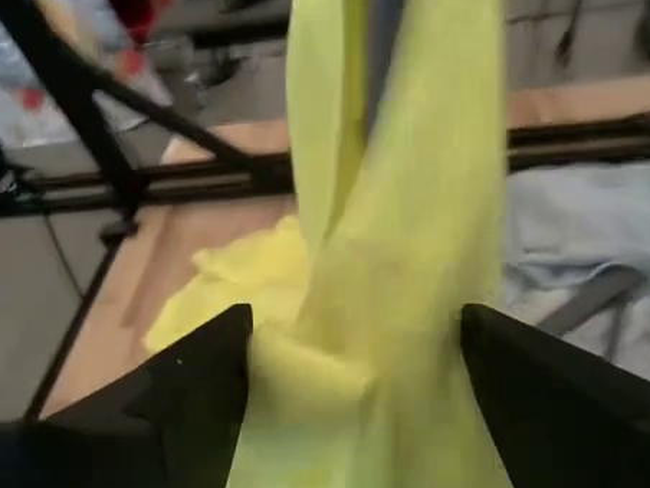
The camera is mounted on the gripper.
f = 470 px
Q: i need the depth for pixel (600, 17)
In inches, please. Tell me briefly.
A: The z-distance from the camera to pixel (600, 17) is 90.2 inches.
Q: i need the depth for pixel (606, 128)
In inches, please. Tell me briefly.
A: The z-distance from the camera to pixel (606, 128) is 23.5 inches.
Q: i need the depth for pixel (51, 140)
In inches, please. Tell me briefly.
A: The z-distance from the camera to pixel (51, 140) is 94.6 inches.
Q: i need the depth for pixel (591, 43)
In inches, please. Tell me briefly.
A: The z-distance from the camera to pixel (591, 43) is 85.2 inches.
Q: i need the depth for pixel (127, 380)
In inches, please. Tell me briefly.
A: The z-distance from the camera to pixel (127, 380) is 2.6 inches.
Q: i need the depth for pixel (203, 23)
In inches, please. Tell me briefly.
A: The z-distance from the camera to pixel (203, 23) is 32.4 inches.
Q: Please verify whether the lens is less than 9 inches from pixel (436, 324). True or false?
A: True
